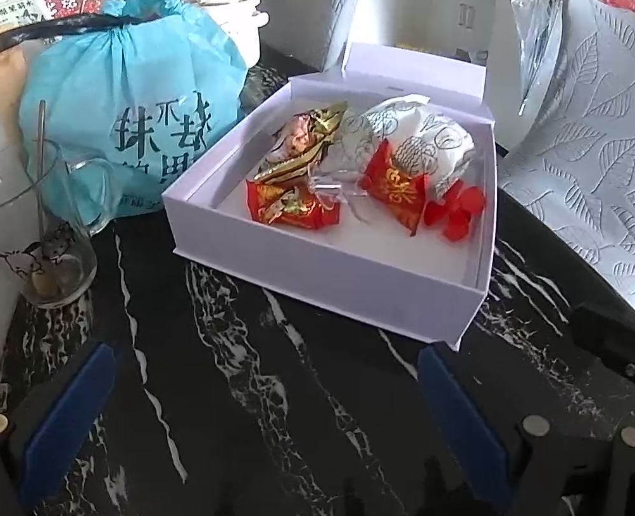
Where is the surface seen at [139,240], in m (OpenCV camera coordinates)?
(-0.151, -0.014, 0.308)

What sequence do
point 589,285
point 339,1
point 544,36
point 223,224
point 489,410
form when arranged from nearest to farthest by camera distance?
point 489,410
point 223,224
point 589,285
point 339,1
point 544,36

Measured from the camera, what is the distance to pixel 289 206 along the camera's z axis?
298mm

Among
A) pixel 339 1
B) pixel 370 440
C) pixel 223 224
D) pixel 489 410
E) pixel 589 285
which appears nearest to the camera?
pixel 489 410

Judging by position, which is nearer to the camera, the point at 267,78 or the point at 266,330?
the point at 266,330

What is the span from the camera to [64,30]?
0.665 ft

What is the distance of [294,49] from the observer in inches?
25.04

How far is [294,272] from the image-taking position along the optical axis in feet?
0.836

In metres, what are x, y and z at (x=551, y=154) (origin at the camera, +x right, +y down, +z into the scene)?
(0.540, -0.219, 0.750)

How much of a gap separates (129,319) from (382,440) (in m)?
0.190

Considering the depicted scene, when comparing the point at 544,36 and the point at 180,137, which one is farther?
the point at 544,36

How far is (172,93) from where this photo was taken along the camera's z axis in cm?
24.6

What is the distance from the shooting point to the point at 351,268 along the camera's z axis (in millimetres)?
230

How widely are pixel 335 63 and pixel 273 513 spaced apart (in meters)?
0.623

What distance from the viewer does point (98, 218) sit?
28.1 centimetres

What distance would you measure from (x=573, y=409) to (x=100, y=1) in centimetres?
101.5

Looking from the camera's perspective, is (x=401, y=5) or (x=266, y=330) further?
(x=401, y=5)

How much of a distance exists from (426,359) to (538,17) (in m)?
1.633

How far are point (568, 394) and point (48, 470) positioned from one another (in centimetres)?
28.8

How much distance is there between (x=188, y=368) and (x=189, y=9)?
30.1cm

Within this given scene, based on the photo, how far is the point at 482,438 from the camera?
0.244 feet

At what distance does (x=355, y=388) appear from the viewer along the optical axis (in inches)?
9.07

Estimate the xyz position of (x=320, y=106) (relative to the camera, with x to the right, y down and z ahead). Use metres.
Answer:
(0.006, -0.164, 0.401)
